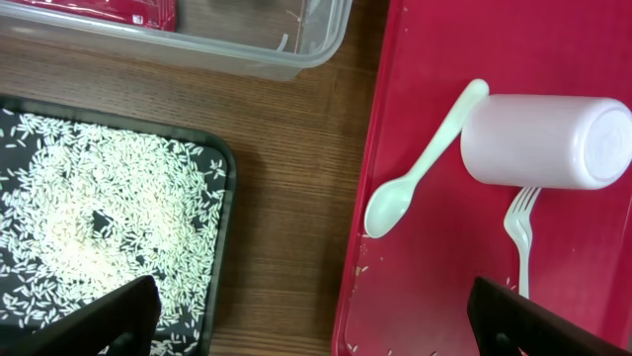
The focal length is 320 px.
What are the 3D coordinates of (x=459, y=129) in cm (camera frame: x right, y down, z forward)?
(11.8, -4.1, 26.4)

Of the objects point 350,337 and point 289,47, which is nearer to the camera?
point 289,47

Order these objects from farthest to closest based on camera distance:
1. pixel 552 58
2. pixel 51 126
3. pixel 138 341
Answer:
pixel 552 58 → pixel 51 126 → pixel 138 341

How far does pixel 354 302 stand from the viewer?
270mm

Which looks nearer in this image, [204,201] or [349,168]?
[204,201]

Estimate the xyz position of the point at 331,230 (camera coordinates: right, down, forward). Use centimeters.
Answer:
(1.2, 4.2, 26.4)

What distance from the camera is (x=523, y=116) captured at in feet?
0.710

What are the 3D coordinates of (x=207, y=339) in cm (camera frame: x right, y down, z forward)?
(-8.5, 12.4, 24.6)

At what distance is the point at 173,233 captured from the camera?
0.236 metres

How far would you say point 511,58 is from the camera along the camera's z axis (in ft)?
0.903

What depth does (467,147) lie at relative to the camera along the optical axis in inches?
10.23

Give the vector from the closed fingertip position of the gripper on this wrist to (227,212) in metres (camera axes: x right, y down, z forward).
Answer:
(-0.067, -0.009, 0.147)

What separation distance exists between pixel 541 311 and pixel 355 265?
0.201 m

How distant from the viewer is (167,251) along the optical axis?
236mm

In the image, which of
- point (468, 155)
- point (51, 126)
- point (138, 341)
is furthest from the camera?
point (468, 155)

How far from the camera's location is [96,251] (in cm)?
22.6

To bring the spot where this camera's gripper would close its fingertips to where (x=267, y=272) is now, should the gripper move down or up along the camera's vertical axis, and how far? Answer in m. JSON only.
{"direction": "down", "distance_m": 0.041}

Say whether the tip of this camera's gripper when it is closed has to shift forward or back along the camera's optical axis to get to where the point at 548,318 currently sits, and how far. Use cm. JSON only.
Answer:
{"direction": "back", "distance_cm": 2.8}

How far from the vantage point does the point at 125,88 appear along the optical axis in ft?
0.738

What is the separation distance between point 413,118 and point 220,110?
153mm

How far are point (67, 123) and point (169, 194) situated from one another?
0.081 metres

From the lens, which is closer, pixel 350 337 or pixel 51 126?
pixel 51 126

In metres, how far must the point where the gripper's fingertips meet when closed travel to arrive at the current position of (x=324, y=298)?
0.186

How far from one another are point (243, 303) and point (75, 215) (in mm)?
137

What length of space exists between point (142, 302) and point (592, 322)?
0.413m

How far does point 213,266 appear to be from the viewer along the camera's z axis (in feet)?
0.799

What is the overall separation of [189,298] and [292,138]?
144 mm
